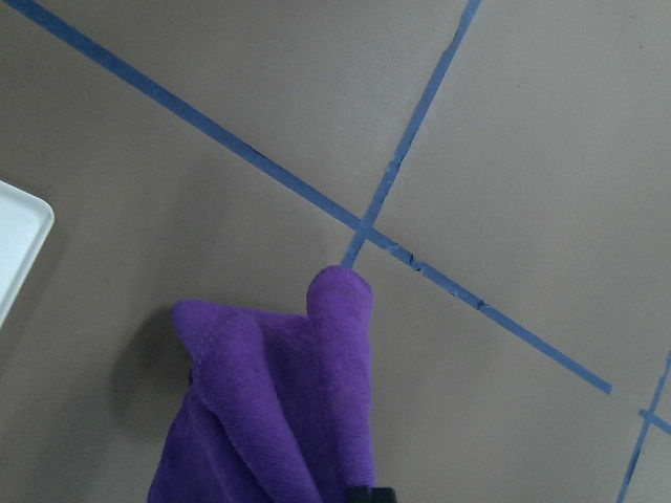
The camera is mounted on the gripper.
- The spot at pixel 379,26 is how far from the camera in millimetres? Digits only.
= 369
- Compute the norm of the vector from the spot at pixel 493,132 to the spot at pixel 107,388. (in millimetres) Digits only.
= 353
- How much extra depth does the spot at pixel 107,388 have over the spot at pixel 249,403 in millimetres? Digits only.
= 96
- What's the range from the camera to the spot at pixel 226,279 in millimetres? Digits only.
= 327
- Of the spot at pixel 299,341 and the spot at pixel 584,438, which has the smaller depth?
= spot at pixel 299,341
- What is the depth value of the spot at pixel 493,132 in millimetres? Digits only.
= 417
